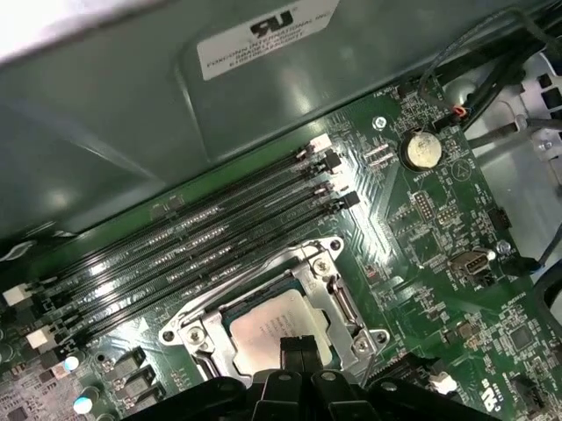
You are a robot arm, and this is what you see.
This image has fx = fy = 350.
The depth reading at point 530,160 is 217 millimetres.
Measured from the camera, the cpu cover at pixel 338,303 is 175 millimetres away.
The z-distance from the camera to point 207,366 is 167 millimetres.
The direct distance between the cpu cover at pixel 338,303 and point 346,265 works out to 20 millimetres.
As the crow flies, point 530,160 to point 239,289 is 197 millimetres.
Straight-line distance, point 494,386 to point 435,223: 100 millimetres.
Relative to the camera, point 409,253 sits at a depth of 188 millimetres.
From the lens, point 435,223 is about 191 millimetres away.
